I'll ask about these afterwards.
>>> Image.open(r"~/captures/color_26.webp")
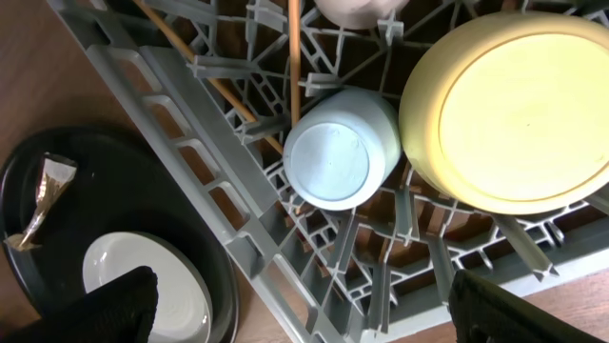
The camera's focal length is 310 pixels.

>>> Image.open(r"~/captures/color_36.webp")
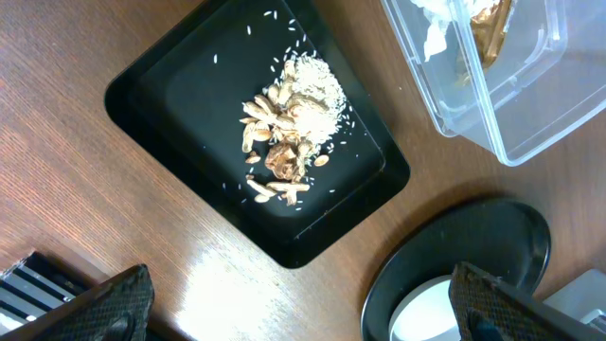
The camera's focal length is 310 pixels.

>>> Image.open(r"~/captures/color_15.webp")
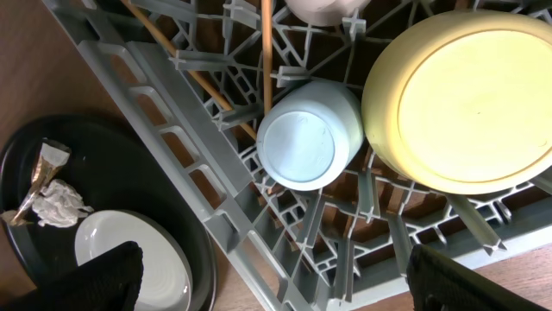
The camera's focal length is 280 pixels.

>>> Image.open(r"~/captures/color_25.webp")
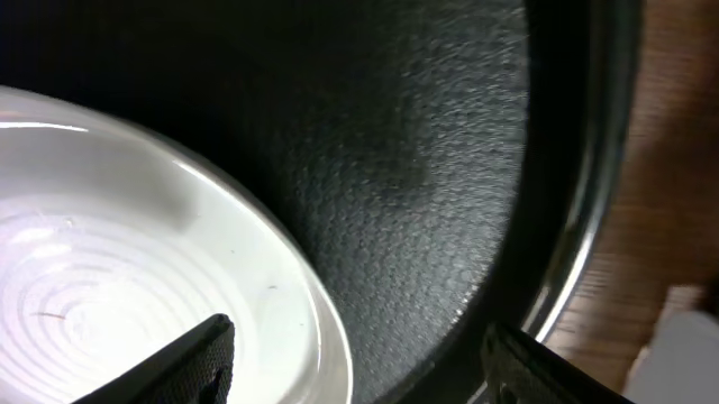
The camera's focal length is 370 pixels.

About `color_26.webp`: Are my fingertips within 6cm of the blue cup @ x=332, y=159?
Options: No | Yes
No
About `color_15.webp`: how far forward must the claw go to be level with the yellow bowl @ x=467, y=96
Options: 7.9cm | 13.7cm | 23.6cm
7.9cm
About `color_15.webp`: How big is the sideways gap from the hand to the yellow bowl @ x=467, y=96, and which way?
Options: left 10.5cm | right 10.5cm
right 10.5cm
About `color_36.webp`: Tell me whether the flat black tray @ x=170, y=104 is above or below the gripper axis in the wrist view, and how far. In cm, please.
up 0.3cm
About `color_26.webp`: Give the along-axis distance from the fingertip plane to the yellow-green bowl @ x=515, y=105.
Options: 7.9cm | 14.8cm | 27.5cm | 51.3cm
7.9cm
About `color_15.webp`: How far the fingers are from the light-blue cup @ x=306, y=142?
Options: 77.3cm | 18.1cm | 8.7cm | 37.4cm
8.7cm
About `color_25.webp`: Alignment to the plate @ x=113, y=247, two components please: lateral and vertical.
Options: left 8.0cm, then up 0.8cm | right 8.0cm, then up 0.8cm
left 8.0cm, then up 0.8cm
